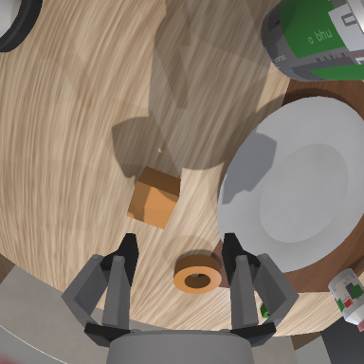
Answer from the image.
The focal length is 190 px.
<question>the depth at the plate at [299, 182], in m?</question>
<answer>Close to 0.170 m.</answer>
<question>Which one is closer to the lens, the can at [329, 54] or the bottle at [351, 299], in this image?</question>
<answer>The can is closer.</answer>
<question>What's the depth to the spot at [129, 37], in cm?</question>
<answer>Estimated at 12.6 cm.</answer>
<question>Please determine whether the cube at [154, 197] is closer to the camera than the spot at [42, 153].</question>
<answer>yes</answer>
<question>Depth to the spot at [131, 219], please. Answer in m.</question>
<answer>The spot at [131, 219] sits about 0.198 m away.</answer>
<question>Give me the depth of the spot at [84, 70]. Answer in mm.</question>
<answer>That's 137 mm.</answer>
